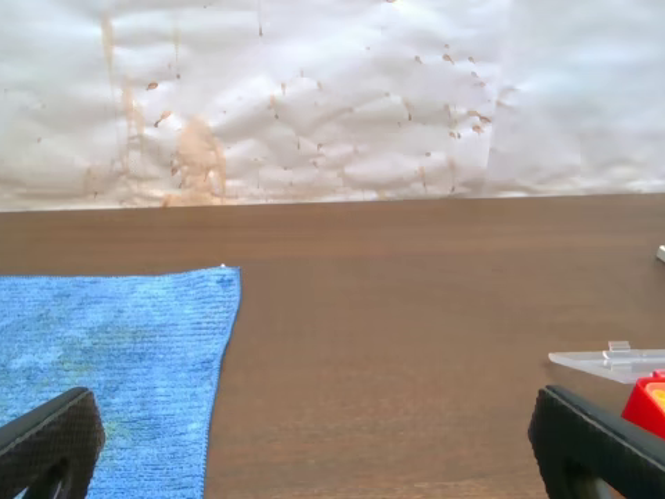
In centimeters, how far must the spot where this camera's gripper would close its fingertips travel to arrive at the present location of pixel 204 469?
21.0

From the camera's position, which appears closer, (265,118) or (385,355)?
(385,355)

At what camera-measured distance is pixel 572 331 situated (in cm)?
39.4

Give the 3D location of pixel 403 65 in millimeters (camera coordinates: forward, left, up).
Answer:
(561, -87, 227)

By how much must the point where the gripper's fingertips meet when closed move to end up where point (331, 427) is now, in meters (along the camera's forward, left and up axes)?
(0.203, -0.005, -0.083)

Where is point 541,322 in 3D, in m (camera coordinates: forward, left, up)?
(0.405, -0.183, -0.064)

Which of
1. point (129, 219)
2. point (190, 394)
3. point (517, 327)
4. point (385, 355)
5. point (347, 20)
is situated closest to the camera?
point (190, 394)

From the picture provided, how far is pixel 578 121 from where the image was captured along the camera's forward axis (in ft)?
2.024

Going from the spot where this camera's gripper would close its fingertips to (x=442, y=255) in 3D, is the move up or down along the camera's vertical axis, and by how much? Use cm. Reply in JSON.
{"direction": "up", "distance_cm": 2.9}

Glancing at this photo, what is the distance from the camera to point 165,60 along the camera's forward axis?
1.732 feet

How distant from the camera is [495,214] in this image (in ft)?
1.956

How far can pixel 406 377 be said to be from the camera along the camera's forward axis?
342mm

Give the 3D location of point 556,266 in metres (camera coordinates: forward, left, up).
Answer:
(0.486, -0.235, -0.018)

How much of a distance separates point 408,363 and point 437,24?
0.411 meters

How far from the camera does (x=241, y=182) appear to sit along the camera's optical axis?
23.89 inches

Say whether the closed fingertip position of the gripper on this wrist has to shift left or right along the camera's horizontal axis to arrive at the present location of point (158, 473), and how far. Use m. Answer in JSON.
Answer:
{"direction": "left", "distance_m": 0.098}

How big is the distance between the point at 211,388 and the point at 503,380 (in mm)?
217

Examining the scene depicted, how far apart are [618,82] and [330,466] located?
1.980ft

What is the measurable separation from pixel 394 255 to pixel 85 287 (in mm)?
321

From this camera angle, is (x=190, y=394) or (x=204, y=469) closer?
(x=204, y=469)

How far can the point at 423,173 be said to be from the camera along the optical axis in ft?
2.055

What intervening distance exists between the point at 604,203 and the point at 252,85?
496 mm

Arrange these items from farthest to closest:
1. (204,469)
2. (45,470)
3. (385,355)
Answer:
(385,355) > (204,469) > (45,470)

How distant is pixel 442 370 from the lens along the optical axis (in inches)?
13.76

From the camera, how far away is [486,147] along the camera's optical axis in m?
0.619

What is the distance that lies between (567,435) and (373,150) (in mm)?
549
